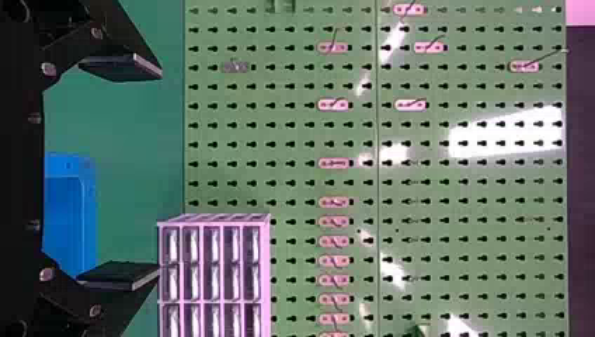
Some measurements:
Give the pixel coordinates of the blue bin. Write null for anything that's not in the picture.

(69,216)

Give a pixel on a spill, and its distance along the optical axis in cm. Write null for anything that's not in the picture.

null

